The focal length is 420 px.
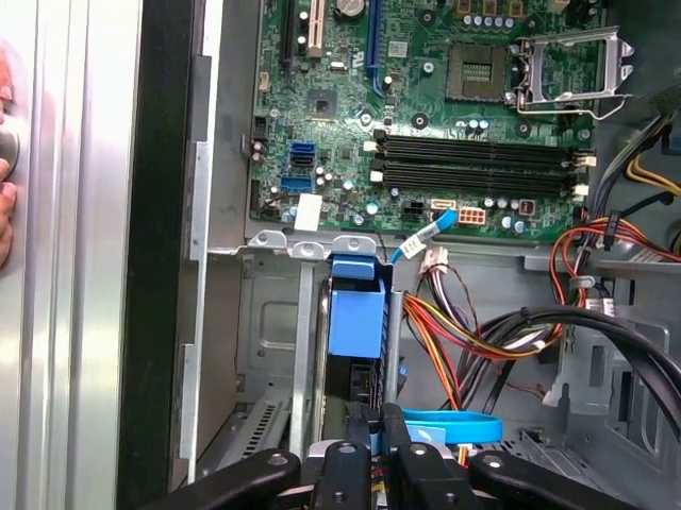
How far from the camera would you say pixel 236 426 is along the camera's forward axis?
276mm

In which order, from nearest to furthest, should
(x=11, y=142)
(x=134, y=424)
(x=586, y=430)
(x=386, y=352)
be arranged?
(x=134, y=424) → (x=386, y=352) → (x=586, y=430) → (x=11, y=142)

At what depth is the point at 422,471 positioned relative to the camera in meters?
0.098

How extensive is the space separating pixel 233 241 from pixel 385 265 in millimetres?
142

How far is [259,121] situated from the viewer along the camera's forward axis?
302mm

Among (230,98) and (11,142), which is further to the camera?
(11,142)

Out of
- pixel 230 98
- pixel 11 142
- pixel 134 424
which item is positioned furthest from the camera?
pixel 11 142

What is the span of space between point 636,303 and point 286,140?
247mm

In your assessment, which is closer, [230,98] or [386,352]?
[386,352]

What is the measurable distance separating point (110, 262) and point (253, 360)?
13.8cm

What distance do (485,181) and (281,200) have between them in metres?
0.147

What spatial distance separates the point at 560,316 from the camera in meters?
0.252

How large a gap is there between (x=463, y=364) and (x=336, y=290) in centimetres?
14.1

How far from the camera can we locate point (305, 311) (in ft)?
0.562

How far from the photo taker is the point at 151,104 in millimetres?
151

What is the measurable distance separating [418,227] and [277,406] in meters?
0.166

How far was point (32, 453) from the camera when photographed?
336 mm

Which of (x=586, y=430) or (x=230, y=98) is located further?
(x=586, y=430)

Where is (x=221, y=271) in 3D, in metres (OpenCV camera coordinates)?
(-0.076, 0.007, 0.270)

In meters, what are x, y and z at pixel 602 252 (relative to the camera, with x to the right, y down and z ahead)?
(0.178, -0.006, 0.283)

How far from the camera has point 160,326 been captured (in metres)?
0.153

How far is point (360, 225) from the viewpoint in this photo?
30.8 centimetres

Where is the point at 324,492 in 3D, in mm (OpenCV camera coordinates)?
(-3, 48, 87)
